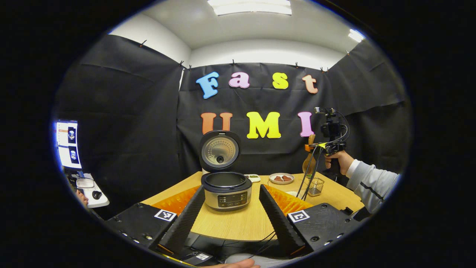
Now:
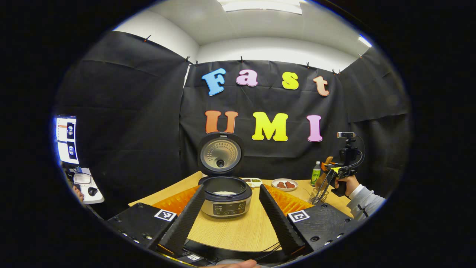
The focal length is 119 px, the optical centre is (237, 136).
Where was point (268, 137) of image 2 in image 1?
[262, 135]
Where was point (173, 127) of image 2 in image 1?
[171, 130]
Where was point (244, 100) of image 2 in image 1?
[237, 101]
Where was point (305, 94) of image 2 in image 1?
[295, 92]
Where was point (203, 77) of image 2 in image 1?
[197, 81]
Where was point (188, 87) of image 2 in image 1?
[183, 91]
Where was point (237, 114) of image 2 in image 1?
[232, 115]
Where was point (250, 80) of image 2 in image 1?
[242, 82]
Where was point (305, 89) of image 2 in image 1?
[295, 88]
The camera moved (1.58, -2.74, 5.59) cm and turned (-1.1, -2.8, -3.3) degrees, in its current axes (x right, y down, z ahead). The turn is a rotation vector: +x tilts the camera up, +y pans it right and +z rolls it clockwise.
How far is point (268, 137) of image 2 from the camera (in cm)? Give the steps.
Match in image 1: (262, 135)
Lens distortion: small
Corrected for the turn = (262, 135) rotated by (1.1, 2.8, 3.3) degrees = (268, 134)
Parallax in y = 134 − 137 = -3 px, too small to triangulate
Depth ≈ 112.6 cm
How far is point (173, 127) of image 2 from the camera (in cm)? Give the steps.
Match in image 1: (171, 130)
Lens distortion: too large to triangulate
Depth ≈ 104.1 cm
